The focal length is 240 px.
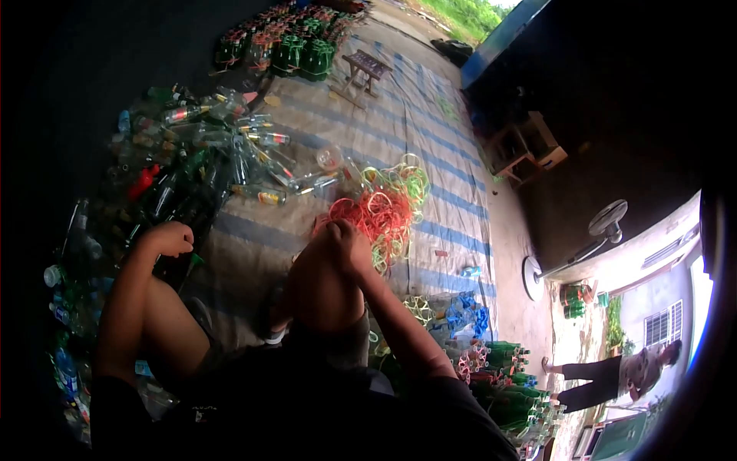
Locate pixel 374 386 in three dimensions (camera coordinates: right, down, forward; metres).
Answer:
(0.036, 0.363, 0.425)

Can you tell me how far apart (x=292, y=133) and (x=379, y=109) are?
0.73 metres

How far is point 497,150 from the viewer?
203.1cm

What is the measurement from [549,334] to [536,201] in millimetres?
1277

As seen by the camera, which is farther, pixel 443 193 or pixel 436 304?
pixel 443 193

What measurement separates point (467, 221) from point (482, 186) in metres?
0.47

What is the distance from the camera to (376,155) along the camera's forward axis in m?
1.36

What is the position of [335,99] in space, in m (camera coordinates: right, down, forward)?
(-0.156, -0.815, 1.431)

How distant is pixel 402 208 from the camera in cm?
113.2

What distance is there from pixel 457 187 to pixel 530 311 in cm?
120.5

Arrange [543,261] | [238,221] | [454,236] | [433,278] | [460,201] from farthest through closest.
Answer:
[543,261]
[460,201]
[454,236]
[433,278]
[238,221]

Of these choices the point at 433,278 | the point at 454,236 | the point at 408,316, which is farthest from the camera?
the point at 454,236

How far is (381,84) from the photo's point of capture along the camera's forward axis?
5.784 ft

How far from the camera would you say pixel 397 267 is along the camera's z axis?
1.10 m

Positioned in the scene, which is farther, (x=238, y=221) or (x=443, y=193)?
(x=443, y=193)

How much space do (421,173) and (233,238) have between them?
3.697 ft

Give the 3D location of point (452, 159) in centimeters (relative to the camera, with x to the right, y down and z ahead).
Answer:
(73.7, -48.5, 170.4)

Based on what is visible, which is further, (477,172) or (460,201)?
(477,172)

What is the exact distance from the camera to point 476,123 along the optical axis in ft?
7.35

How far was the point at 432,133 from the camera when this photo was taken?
5.669 ft

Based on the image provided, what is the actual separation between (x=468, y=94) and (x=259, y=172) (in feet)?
8.91

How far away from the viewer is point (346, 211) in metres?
1.07

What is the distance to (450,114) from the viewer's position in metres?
2.02
